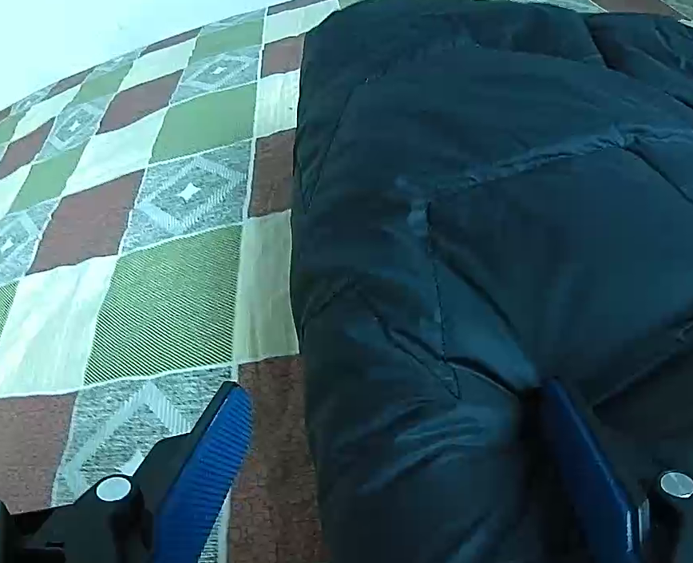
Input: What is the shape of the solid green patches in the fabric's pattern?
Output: The green patches are four-sided, roughly rectangular in shape.
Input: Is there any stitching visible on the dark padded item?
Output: Yes, stitching is visible.
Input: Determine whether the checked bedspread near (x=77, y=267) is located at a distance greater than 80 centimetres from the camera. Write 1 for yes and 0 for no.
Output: 0
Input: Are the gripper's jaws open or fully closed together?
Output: The gripper's jaws are open.
